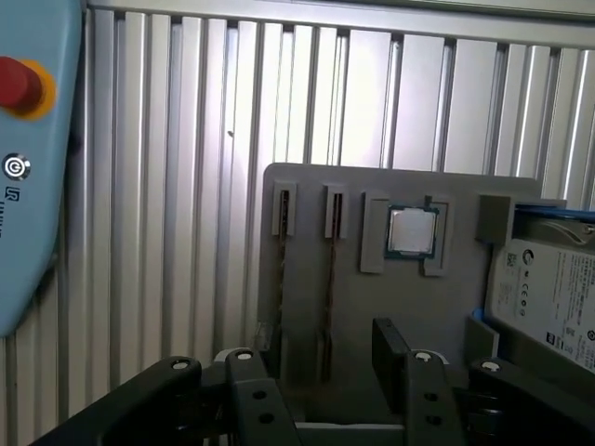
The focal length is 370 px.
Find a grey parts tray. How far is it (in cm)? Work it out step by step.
Location: (429, 295)
Edge pixels: (259, 288), (482, 302)
Span in pixels = √((482 − 259)² + (302 − 288)²) = 223 px
Physical span ≈ 17.1 cm
Depth = focal length × physical span ÷ span in pixels = 370 × 17.1 ÷ 223 = 28.4 cm
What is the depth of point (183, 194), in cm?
27.2
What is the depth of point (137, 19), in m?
0.257
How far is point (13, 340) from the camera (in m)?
0.280
